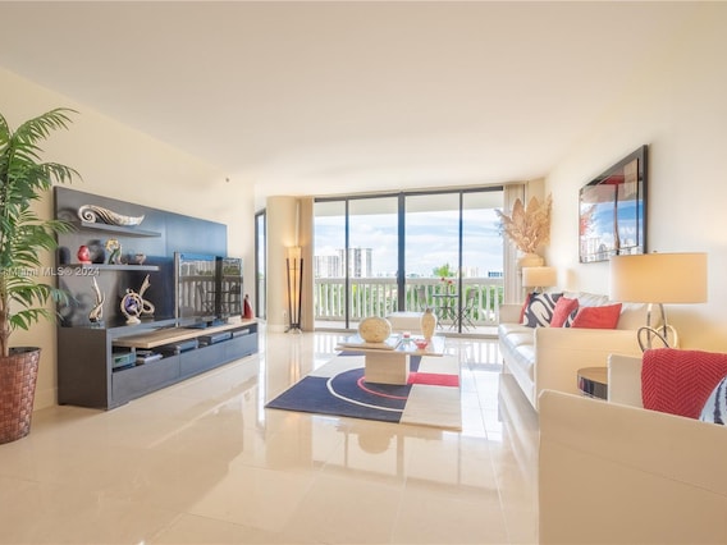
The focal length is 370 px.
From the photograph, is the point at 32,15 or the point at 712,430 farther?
the point at 32,15

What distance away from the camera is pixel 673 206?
2.38 metres

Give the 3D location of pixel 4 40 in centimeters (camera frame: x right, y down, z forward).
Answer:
(-221, -143, 216)

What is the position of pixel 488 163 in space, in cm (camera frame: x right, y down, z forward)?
(160, -141, 483)

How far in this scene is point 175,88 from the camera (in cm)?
276

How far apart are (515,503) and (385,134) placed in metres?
3.26

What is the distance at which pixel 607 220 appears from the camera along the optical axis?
331cm

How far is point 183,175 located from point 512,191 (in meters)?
4.76

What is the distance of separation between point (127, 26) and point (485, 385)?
379cm

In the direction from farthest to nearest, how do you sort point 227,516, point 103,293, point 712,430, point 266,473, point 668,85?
point 103,293
point 668,85
point 266,473
point 227,516
point 712,430

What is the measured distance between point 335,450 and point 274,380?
5.07 feet

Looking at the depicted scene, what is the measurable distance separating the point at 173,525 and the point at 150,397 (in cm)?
185

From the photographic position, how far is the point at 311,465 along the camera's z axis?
200 cm

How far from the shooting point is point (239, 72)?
2556mm

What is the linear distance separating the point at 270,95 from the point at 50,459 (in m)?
2.82

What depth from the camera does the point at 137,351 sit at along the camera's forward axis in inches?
125

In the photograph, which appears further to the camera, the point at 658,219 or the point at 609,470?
the point at 658,219

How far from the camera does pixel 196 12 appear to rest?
1960 millimetres

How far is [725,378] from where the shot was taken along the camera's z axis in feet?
3.72

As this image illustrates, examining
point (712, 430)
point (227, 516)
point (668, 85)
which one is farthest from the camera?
point (668, 85)

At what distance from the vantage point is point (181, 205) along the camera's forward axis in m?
4.14

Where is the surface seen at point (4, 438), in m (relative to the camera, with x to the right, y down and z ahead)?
(-2.20, 1.01, 2.14)

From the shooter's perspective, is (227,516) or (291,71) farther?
(291,71)
